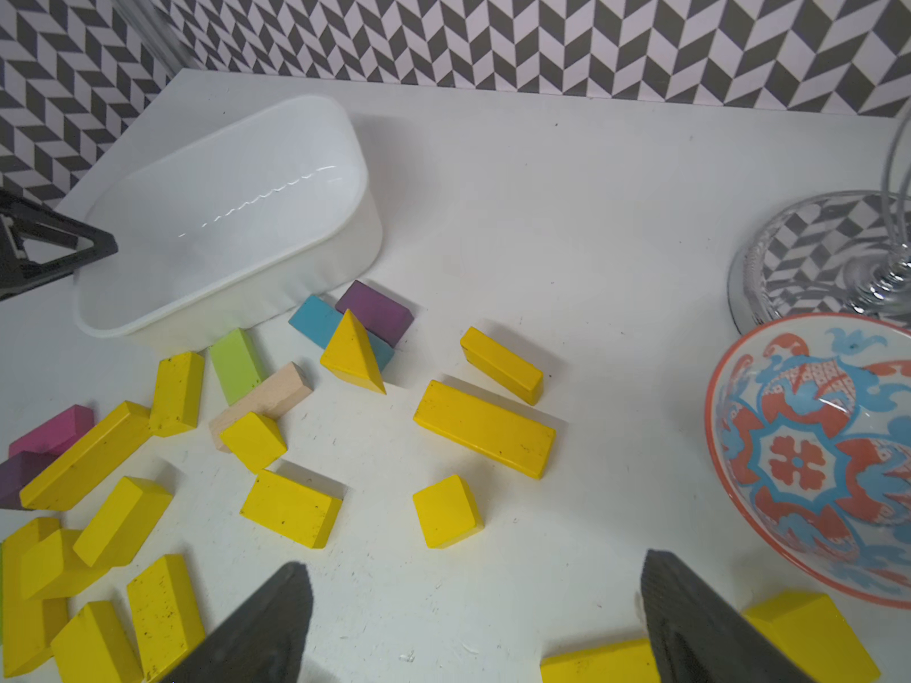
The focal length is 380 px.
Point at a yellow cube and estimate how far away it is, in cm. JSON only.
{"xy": [448, 513], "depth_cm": 22.0}
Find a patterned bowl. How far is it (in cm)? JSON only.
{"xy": [839, 402], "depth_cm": 20.9}
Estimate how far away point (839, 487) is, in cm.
20.5
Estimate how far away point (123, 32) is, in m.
0.546
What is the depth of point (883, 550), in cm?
18.1
